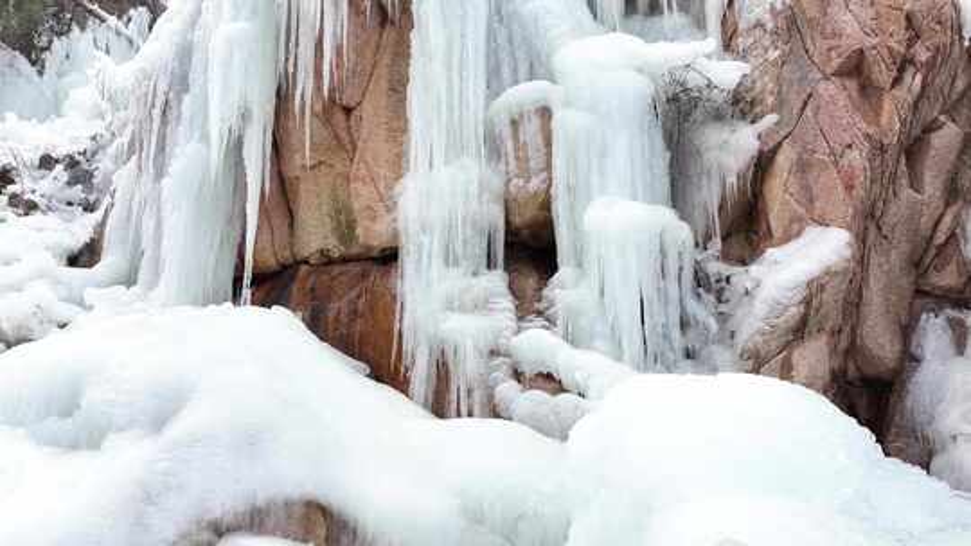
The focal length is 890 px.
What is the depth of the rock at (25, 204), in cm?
952.3
